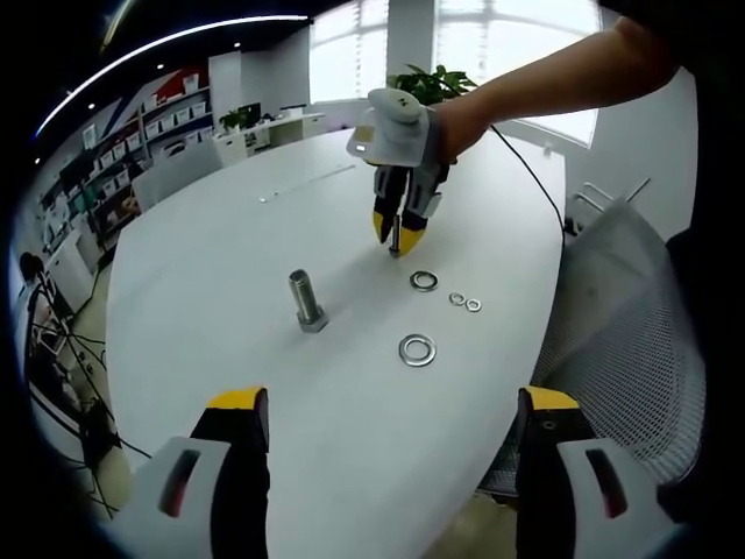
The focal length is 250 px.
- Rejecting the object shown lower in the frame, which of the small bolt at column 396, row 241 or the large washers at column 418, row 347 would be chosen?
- The small bolt.
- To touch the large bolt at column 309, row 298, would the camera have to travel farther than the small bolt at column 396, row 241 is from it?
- No.
